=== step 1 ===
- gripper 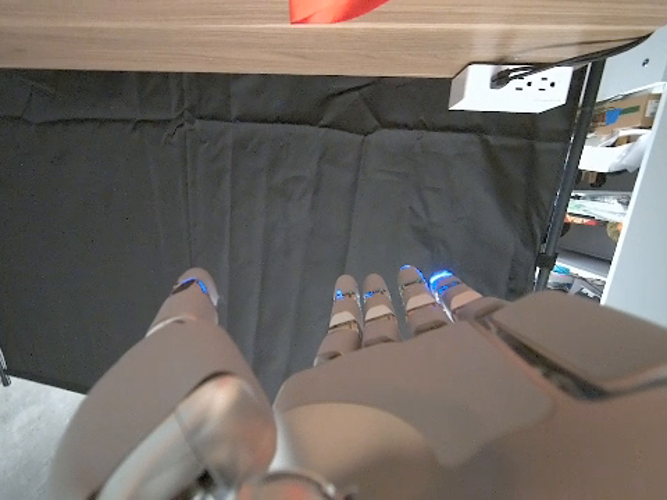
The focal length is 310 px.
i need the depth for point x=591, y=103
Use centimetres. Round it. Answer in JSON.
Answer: {"estimate_cm": 63}
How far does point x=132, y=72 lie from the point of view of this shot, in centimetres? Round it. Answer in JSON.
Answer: {"estimate_cm": 63}
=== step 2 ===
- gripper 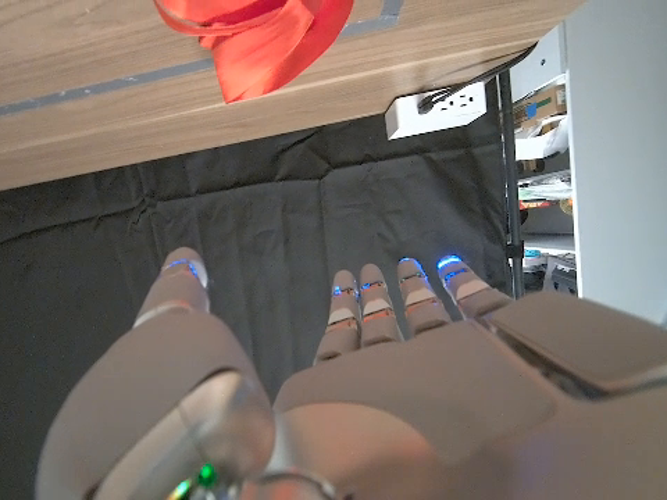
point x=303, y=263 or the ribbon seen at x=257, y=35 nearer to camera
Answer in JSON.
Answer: {"estimate": "ribbon seen at x=257, y=35"}
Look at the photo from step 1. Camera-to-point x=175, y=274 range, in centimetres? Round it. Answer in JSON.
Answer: {"estimate_cm": 76}
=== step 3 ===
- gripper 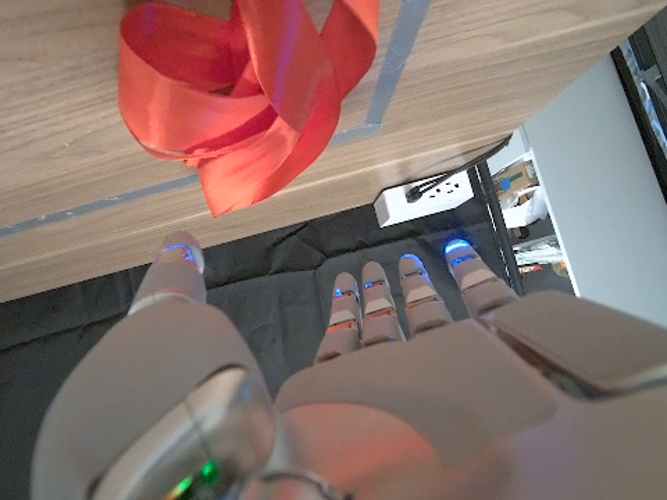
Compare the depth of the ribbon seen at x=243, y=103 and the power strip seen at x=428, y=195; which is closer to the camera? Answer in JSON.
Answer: {"estimate": "ribbon"}
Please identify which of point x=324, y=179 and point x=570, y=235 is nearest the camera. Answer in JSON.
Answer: {"estimate": "point x=324, y=179"}
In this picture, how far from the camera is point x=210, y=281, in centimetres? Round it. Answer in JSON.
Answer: {"estimate_cm": 62}
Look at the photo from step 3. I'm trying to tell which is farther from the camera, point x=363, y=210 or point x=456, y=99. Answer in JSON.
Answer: {"estimate": "point x=363, y=210"}
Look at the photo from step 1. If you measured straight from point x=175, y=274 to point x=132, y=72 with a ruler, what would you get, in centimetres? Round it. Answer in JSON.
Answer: {"estimate_cm": 43}
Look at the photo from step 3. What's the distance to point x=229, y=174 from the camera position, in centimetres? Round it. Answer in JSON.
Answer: {"estimate_cm": 22}
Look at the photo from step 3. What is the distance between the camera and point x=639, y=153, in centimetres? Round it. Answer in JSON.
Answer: {"estimate_cm": 142}
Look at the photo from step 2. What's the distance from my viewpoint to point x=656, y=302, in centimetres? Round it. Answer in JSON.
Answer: {"estimate_cm": 147}
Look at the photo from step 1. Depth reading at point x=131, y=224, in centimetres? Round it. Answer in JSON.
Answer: {"estimate_cm": 73}
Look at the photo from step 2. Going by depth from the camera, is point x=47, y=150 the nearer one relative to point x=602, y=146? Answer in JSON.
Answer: {"estimate": true}
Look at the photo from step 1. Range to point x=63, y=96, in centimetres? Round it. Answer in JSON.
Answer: {"estimate_cm": 65}
